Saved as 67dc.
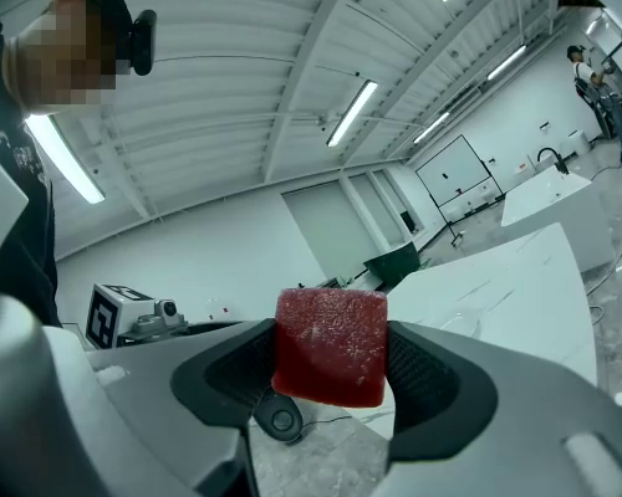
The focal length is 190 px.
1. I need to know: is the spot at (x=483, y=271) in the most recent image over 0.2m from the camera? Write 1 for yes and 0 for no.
1
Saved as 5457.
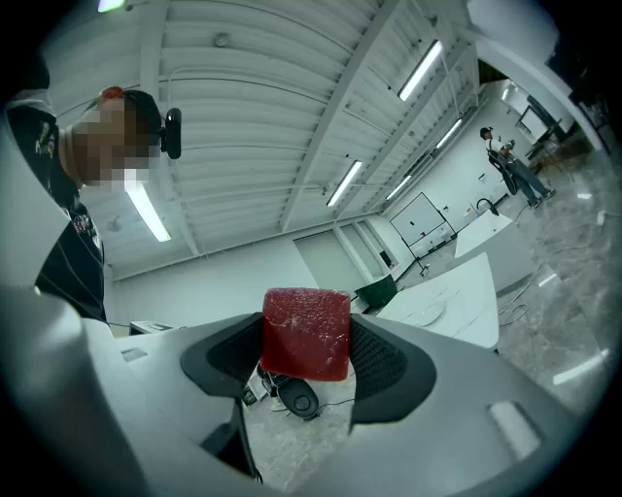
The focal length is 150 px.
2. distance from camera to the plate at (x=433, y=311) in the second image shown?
Its depth is about 0.50m.
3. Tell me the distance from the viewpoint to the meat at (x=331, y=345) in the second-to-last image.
About 0.09m from the camera.
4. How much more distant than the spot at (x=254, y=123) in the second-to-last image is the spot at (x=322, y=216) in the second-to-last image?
Approximately 1.65m.
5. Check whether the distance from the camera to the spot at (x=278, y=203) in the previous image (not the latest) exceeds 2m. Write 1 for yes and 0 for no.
1
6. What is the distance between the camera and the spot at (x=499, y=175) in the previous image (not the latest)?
It's 3.16m away.
